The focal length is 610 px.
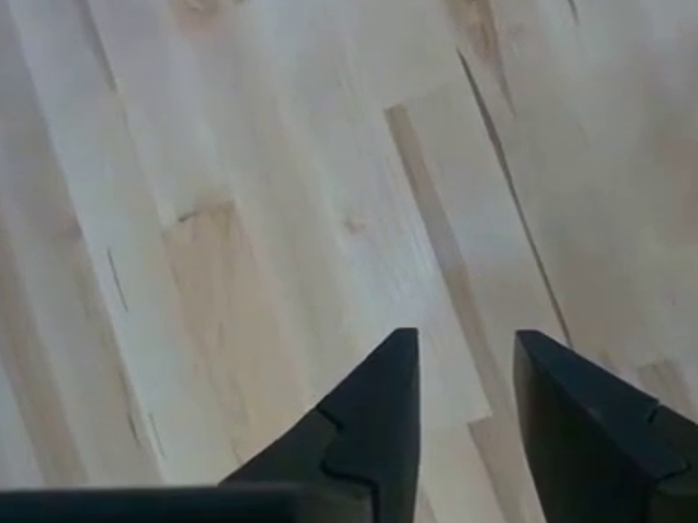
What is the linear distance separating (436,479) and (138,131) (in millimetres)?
236

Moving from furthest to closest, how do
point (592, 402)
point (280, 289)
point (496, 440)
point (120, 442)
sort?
point (120, 442) > point (280, 289) > point (496, 440) > point (592, 402)

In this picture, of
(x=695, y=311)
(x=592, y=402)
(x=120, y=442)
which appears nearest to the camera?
(x=592, y=402)

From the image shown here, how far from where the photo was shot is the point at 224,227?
32.2cm

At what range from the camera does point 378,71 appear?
0.30 metres

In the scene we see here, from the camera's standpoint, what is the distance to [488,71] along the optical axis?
0.28 meters

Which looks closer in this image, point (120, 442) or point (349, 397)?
point (349, 397)

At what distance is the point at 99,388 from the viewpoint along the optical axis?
1.133 ft

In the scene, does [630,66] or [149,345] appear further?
[149,345]

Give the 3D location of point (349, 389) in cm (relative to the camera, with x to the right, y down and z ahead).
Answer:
(0.0, 1.7, 8.0)

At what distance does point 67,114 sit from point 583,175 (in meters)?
0.27

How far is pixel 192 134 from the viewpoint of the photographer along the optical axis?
326 millimetres

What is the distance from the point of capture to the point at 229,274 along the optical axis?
32.1 centimetres

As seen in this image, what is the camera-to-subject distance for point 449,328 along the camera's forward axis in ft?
0.95

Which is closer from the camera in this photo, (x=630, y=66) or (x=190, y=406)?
(x=630, y=66)

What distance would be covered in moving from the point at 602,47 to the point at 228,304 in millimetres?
222

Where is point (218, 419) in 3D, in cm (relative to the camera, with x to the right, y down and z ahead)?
(-6.6, 8.2, 32.5)

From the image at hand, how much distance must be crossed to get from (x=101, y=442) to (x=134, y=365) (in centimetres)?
4.7

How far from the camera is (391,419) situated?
72mm

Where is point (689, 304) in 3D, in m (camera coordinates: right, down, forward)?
(0.153, 0.019, 0.256)

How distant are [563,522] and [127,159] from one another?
308 millimetres

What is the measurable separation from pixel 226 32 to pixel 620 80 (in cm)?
19.8

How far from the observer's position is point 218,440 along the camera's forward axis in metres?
0.33
